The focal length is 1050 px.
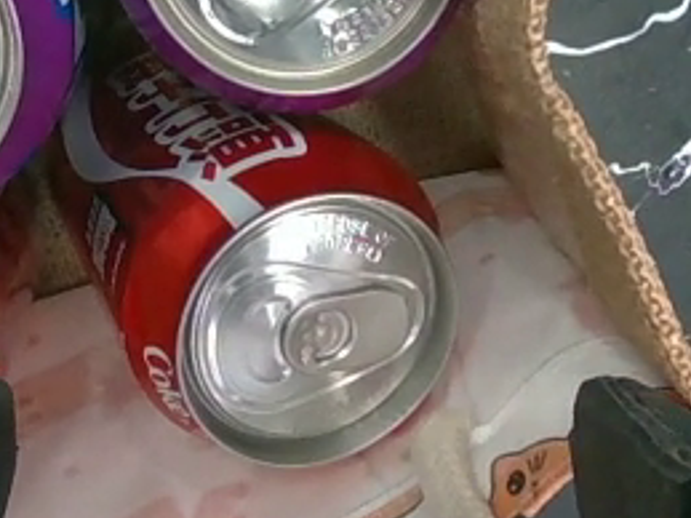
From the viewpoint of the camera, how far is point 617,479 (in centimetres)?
12.8

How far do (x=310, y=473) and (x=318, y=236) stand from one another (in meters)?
0.055

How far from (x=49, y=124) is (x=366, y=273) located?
61 mm

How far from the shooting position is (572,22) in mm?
296

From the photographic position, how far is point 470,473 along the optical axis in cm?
17.6

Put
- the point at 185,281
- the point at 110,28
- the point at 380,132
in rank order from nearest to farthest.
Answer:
the point at 185,281, the point at 110,28, the point at 380,132

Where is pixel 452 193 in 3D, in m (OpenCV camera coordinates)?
(0.028, -0.017, 0.280)

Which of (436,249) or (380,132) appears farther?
(380,132)

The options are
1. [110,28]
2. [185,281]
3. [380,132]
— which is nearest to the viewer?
[185,281]

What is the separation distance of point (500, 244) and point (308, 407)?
0.066 metres

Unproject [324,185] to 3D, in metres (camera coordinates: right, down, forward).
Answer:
(-0.004, -0.012, 0.179)

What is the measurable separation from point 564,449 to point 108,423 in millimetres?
124

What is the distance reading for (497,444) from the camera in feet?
0.578

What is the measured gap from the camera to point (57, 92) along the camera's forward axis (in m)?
0.180

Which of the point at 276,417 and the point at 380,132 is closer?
the point at 276,417

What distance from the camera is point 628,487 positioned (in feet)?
0.408

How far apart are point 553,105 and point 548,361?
0.059 metres

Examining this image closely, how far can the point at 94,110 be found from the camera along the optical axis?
0.764 feet

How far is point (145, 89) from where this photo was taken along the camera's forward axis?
8.96 inches

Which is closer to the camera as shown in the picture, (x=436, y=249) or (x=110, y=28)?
(x=436, y=249)

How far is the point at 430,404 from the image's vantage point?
0.198m

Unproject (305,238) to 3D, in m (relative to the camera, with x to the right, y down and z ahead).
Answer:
(-0.007, -0.003, 0.180)

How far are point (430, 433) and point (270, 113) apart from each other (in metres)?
0.065
